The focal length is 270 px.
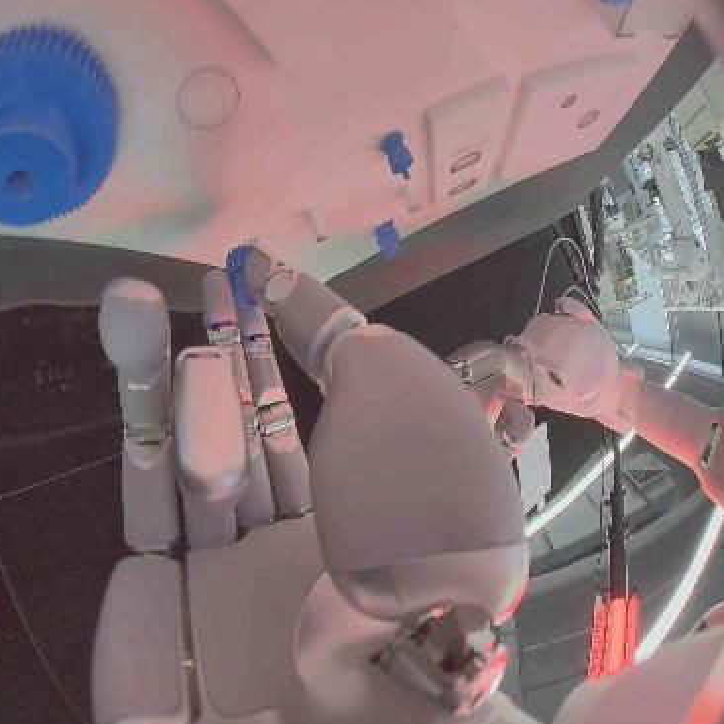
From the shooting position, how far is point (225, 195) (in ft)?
0.382

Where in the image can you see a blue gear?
(32,119)

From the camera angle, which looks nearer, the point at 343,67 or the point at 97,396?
the point at 343,67

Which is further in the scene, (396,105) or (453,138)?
(453,138)

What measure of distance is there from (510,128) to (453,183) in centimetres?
5.9

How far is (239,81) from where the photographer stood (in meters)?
0.066

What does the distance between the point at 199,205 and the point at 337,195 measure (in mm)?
92

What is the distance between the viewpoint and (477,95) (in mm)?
111

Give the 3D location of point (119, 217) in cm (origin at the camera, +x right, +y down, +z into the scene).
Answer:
(-11.2, -5.6, 8.3)

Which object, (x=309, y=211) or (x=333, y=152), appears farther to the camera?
(x=309, y=211)

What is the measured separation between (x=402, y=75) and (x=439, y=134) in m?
0.048

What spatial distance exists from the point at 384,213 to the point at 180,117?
0.182 metres

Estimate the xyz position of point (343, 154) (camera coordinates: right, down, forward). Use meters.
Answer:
(-0.008, -0.093, 0.131)

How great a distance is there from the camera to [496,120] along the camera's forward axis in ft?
0.442

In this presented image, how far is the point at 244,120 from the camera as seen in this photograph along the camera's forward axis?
0.272 feet

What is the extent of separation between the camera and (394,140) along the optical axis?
130mm

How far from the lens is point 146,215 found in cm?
9.4

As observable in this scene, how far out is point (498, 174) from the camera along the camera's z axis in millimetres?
204
